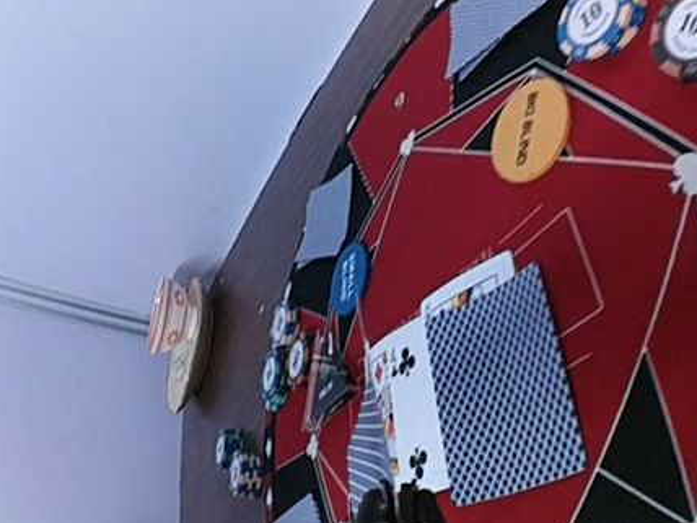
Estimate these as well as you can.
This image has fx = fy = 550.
**What depth does the camera see the surface at (x=274, y=111) at?
a. 189.3 inches
b. 23.6 inches
c. 94.5 inches
d. 47.2 inches**
b

**Quick check: how far is the surface at (x=140, y=432) from the surface at (x=38, y=478)?
a. 7.2 inches
b. 15.6 inches**
a

**How far does the camera sit from the surface at (x=109, y=108)?
a. 5.6 inches
b. 22.4 inches
c. 11.2 inches**
b

**Could you estimate how far the surface at (x=499, y=303) is from the camera?
a. 4.4 inches
b. 8.8 inches
c. 2.2 inches
d. 1.1 inches**
b

**Report the point-to-point distance between the surface at (x=256, y=437) and the surface at (x=274, y=111).
a. 13.6 inches
b. 25.5 inches**
a

**Depth of the surface at (x=334, y=328) from the viewer?
a. 7.9 inches
b. 4.3 inches
c. 14.5 inches**
c

**Which is farther out, the surface at (x=140, y=432) or the surface at (x=256, y=437)?
a. the surface at (x=140, y=432)
b. the surface at (x=256, y=437)**
a

**Say the depth of the surface at (x=38, y=478).
a. 26.7 inches
b. 13.9 inches
c. 51.3 inches
d. 98.3 inches**
a

